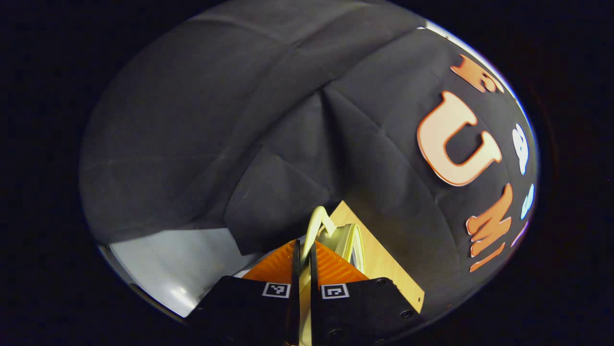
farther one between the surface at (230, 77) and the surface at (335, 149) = The surface at (335, 149)
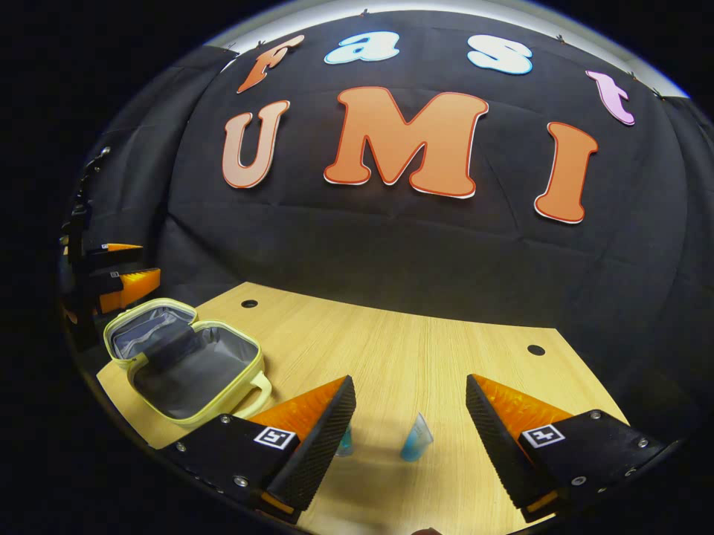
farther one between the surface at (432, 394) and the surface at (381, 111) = The surface at (381, 111)
